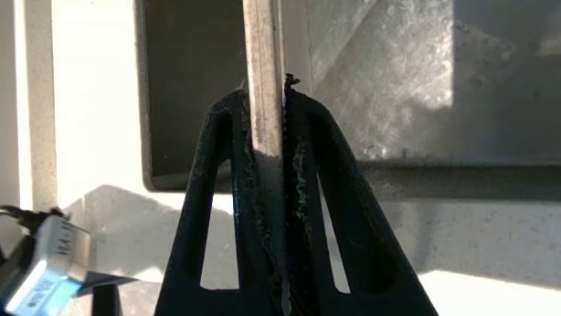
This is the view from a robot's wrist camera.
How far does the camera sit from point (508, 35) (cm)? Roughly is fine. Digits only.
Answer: 64
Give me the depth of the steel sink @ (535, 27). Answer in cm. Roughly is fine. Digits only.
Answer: 63
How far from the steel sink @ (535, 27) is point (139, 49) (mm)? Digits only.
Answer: 423
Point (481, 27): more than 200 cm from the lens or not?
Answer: No.
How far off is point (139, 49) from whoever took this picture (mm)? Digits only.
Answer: 662
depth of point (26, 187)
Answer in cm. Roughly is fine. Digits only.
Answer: 72
